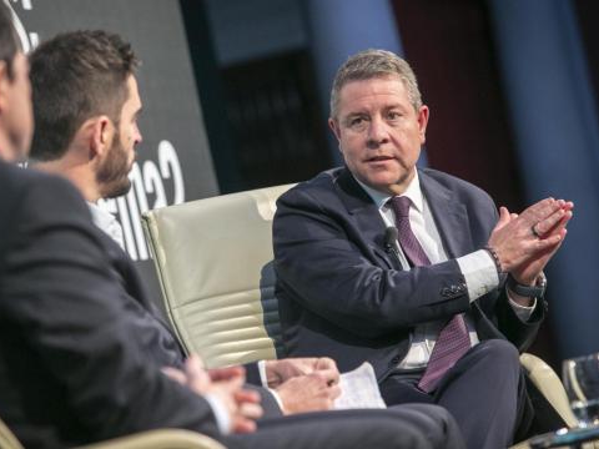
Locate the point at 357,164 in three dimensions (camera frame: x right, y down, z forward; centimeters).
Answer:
(15, -16, 601)

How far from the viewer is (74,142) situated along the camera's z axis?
4526mm

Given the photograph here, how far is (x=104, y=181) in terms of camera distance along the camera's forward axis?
461cm

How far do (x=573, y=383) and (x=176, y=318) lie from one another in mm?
2307

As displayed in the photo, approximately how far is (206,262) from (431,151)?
849cm

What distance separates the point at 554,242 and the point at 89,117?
4.93 feet

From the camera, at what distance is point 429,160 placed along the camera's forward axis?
14458mm

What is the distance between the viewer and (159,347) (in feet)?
13.4

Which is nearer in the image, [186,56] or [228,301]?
[228,301]

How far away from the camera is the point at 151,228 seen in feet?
20.3

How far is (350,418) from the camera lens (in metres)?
3.34

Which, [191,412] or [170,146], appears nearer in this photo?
[191,412]

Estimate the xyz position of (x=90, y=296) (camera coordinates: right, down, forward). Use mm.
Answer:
(-261, 90, 2850)

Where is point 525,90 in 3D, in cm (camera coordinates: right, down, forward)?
(130, -77, 1310)

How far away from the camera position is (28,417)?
296 centimetres

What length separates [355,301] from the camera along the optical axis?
17.9 ft

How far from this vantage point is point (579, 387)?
4.03 m

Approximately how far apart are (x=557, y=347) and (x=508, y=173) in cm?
149

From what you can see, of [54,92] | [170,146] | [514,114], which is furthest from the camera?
[514,114]

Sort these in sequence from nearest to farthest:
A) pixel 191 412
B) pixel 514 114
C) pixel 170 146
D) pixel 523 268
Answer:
pixel 191 412, pixel 523 268, pixel 170 146, pixel 514 114

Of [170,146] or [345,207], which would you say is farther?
[170,146]

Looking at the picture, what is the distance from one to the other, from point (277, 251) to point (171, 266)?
416 millimetres

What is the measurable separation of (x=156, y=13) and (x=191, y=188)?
0.77 metres
